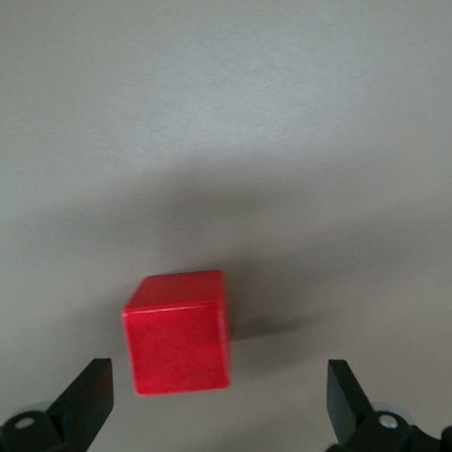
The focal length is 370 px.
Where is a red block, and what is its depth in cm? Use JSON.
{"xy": [175, 314], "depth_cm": 19.0}
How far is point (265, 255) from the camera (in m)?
0.23
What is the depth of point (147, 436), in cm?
25.8
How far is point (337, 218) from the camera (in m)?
0.23
